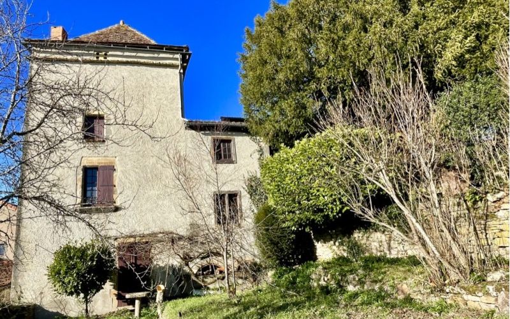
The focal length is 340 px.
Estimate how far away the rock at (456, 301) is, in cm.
591.0
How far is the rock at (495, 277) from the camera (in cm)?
587.9
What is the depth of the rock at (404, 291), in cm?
708.6
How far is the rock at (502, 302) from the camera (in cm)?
534.0
